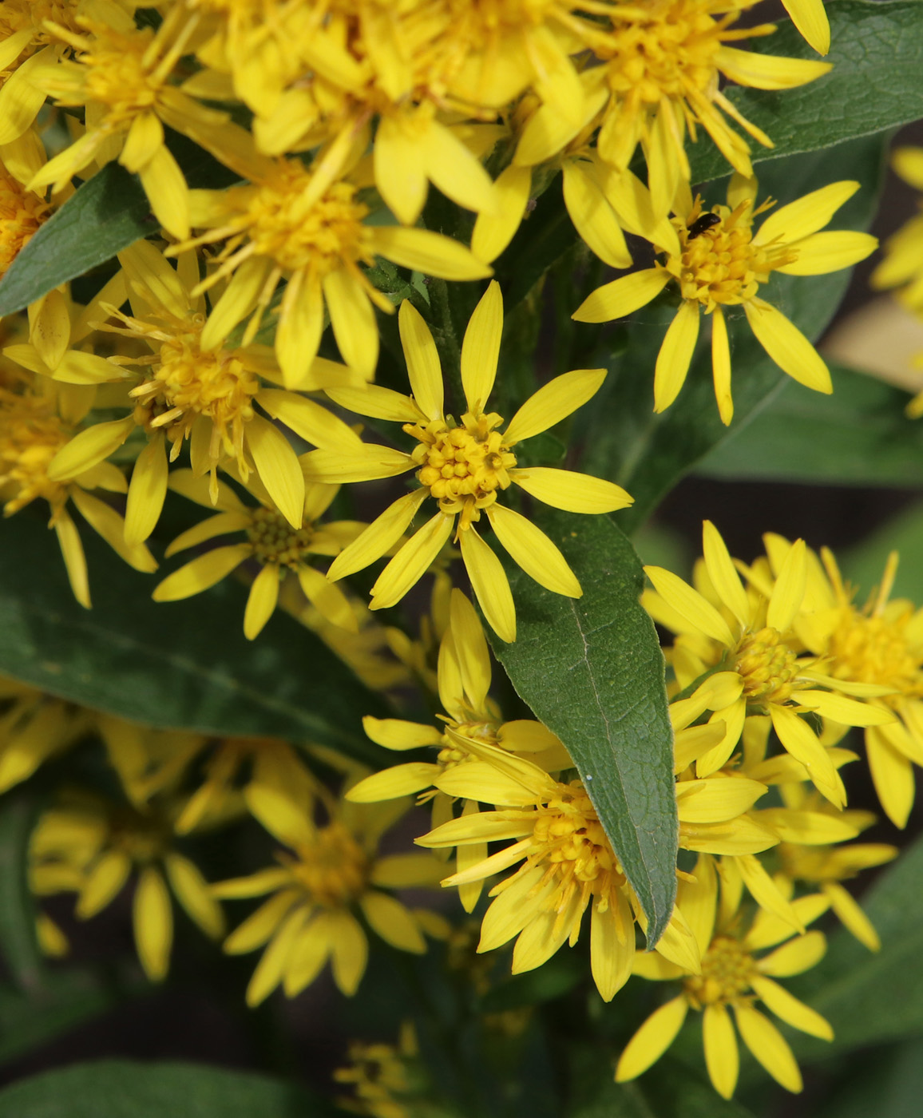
**From the camera, how far is the yellow ray petal at x=481, y=349?**
0.083 meters

**Distance, the yellow ray petal at x=481, y=349 to the green leaf at x=604, y=698?**
0.018 meters

